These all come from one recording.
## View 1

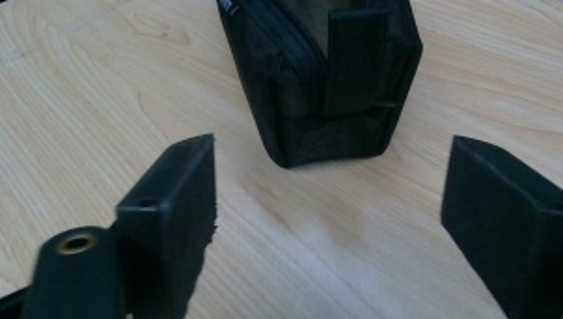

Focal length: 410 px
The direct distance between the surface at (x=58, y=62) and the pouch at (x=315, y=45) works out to 19.1 centimetres.
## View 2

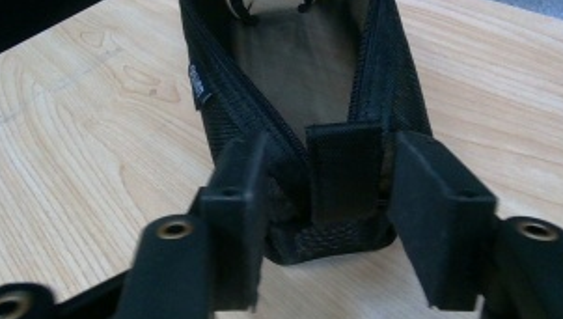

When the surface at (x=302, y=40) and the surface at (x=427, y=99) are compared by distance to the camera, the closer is the surface at (x=427, y=99).
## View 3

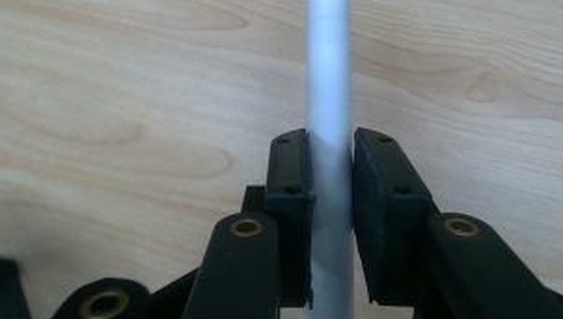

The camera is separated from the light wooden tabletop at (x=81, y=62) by 18.6 centimetres.
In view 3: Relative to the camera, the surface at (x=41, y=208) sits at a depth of 16.7 centimetres.
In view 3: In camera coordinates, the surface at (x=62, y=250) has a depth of 16.1 centimetres.
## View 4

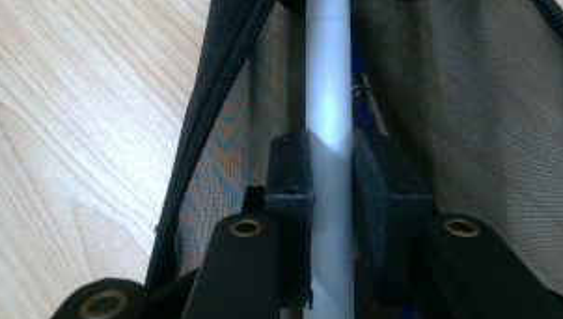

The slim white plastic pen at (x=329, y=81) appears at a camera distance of 11.0 centimetres.
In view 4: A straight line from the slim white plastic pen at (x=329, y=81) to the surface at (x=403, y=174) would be 4.0 centimetres long.
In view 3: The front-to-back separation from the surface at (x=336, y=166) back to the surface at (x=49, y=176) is 6.7 centimetres.
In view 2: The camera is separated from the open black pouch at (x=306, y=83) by 23.5 centimetres.
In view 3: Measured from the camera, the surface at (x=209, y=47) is 18.1 centimetres away.
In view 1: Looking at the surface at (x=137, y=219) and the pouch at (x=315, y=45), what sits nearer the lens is the surface at (x=137, y=219).
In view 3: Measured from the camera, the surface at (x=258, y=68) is 17.5 centimetres away.
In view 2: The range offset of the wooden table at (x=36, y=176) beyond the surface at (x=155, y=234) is 14.9 centimetres.
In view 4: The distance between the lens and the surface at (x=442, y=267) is 6.5 centimetres.
